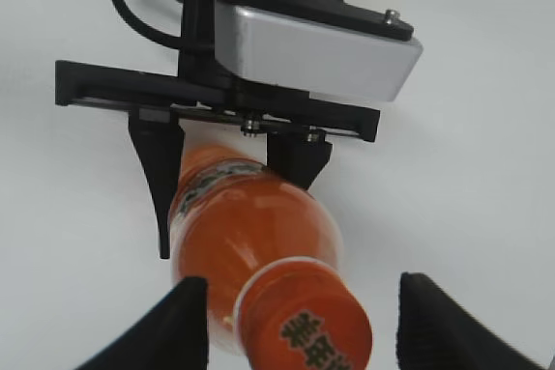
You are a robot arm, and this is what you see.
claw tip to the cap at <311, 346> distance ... 16 mm
